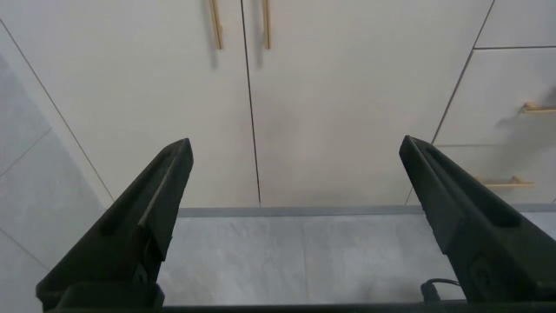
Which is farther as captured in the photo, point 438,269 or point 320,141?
point 438,269

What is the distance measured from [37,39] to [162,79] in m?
0.21

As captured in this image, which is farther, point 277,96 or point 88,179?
point 88,179

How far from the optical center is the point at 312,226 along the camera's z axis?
85.3 cm

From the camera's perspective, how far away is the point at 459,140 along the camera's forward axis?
2.054 ft

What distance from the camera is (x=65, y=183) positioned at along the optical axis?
0.65 m

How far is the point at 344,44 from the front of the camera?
19.05 inches

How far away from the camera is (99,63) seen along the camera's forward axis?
509 mm

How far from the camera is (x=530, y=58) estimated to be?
503 mm

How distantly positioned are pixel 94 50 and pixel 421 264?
89.9cm

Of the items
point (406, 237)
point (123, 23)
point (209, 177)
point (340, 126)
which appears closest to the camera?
point (123, 23)

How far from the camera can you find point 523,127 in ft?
1.99

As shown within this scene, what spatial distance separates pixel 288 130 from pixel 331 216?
39.0 cm

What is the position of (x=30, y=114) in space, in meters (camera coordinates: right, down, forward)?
(-0.491, -0.090, 0.563)

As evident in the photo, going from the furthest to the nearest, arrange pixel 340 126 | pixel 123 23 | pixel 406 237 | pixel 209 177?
1. pixel 406 237
2. pixel 209 177
3. pixel 340 126
4. pixel 123 23

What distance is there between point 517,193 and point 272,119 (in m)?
0.70

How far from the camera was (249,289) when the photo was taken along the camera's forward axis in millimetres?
717

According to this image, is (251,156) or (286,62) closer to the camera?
(286,62)

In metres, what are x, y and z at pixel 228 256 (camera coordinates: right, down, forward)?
(-0.133, 0.268, 0.785)

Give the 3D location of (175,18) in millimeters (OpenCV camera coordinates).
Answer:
(-164, -229, 458)

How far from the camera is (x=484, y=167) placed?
68.6 centimetres

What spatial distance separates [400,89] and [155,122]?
49.9cm

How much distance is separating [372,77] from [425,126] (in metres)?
0.18
